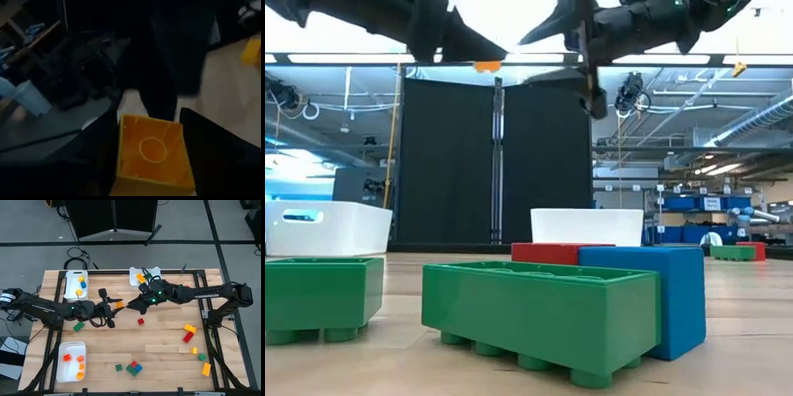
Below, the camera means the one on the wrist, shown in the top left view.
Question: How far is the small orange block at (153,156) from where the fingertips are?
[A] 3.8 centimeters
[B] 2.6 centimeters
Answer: [B] 2.6 centimeters

